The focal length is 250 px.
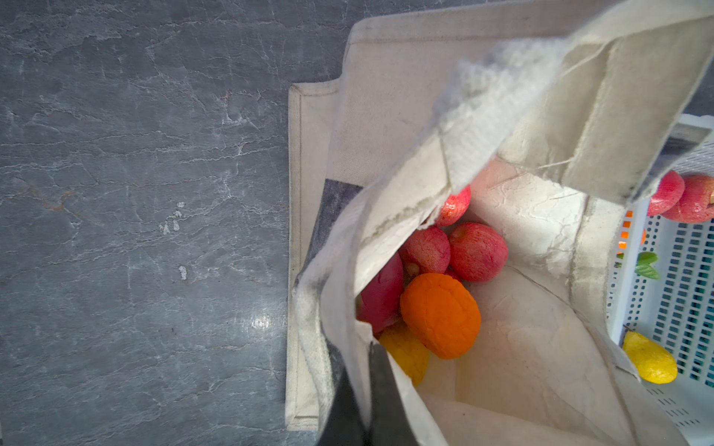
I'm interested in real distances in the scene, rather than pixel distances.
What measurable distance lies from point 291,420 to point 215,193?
273 millimetres

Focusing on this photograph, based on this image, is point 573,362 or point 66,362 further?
point 66,362

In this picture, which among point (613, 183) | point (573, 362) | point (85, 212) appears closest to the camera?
point (613, 183)

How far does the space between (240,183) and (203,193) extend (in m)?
0.039

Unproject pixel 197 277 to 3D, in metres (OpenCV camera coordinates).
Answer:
(-0.180, 0.059, 0.274)

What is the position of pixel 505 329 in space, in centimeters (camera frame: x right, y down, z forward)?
(14.0, 10.0, 24.4)

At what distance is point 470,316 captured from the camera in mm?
211

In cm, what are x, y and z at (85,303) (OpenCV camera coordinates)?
(-28.3, 8.0, 25.6)

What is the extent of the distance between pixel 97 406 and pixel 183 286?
0.491 ft

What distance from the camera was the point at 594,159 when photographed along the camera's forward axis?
0.360 feet

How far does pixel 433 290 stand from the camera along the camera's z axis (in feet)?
0.720

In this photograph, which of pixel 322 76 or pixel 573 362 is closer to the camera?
pixel 573 362

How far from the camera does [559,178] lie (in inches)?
5.03

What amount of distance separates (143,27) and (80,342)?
30.4 cm

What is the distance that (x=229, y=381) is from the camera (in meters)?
0.293

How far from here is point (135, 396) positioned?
275 mm

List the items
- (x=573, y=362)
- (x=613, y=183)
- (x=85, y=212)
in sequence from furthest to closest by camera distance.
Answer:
(x=85, y=212) → (x=573, y=362) → (x=613, y=183)

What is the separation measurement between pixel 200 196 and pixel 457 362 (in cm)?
30.4

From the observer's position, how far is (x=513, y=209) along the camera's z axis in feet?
0.831

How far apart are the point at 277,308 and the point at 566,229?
1.039 feet

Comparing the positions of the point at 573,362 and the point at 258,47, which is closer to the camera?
the point at 573,362

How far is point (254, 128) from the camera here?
10.59 inches

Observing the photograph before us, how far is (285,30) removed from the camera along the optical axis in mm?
265
